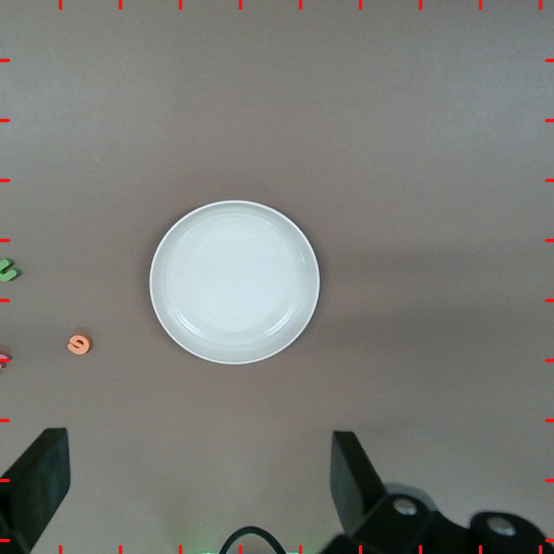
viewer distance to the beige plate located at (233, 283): 543 millimetres
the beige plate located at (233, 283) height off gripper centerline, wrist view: up: 10 millimetres
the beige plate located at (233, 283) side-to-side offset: right: 14 millimetres
